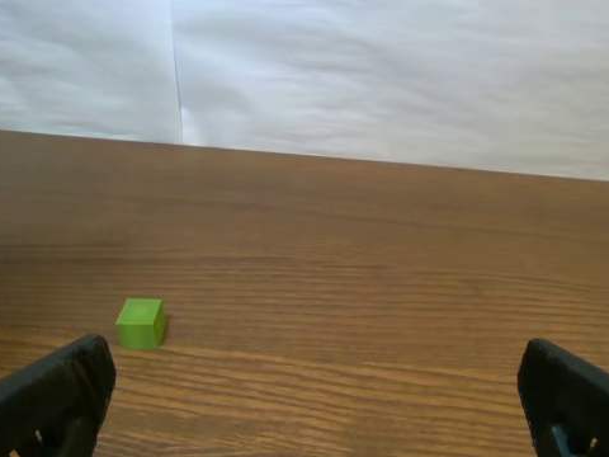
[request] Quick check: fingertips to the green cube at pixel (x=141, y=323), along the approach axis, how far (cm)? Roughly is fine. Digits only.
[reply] 16
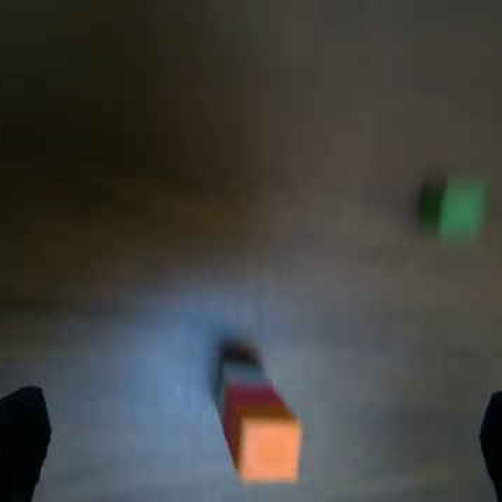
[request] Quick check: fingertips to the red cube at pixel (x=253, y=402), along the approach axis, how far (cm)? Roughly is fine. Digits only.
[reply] 10
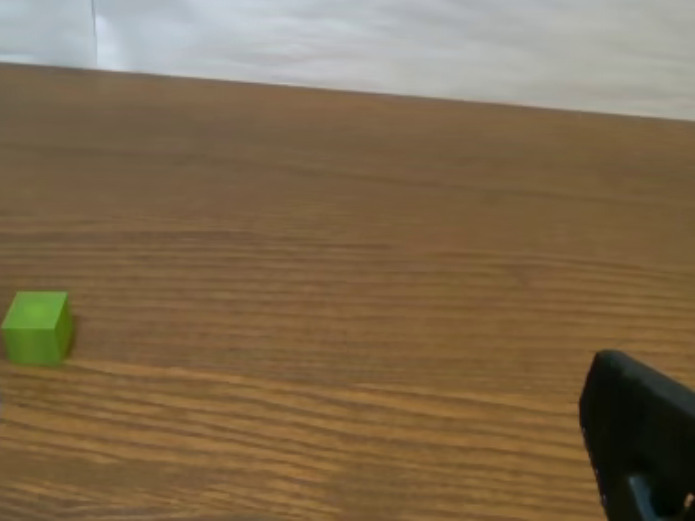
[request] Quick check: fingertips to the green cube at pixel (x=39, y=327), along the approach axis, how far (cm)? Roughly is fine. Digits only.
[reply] 16
